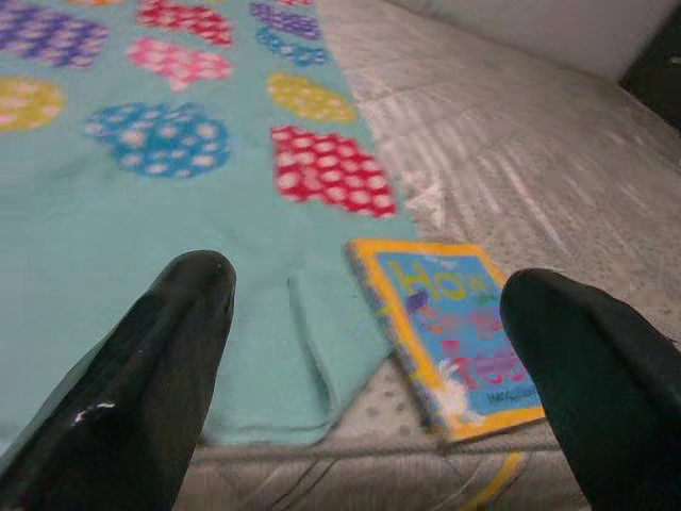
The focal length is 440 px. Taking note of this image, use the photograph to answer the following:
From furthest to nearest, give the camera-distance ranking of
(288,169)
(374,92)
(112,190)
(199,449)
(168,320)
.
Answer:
(374,92) → (288,169) → (112,190) → (199,449) → (168,320)

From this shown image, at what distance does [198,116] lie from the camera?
46.8 centimetres

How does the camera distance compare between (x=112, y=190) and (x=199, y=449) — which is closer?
(x=199, y=449)

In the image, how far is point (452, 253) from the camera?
17.60 inches

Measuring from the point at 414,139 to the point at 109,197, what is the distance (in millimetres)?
441

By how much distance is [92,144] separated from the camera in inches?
14.78

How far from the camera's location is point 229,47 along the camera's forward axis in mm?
642

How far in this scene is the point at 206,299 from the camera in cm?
8.2

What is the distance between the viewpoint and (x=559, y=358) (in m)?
0.080

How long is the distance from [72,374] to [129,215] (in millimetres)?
304

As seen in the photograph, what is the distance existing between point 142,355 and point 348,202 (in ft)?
1.302

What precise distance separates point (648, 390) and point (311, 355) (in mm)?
247

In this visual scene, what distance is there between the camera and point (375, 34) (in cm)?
101.1

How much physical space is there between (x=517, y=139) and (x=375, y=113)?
0.998ft

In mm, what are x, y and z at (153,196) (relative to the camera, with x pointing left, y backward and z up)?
(159, -356, 49)

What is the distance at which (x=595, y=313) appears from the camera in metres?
0.074

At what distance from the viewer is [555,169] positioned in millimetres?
751

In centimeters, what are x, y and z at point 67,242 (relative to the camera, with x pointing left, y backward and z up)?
(19.1, -29.5, 0.9)

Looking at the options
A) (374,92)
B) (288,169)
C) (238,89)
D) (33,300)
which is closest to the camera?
(33,300)

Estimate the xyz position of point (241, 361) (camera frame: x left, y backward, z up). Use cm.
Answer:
(6.5, -27.0, -6.7)

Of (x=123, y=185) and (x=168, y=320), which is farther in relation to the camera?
(x=123, y=185)

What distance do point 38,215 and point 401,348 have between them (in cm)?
27.8

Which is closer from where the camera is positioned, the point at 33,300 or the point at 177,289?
the point at 177,289
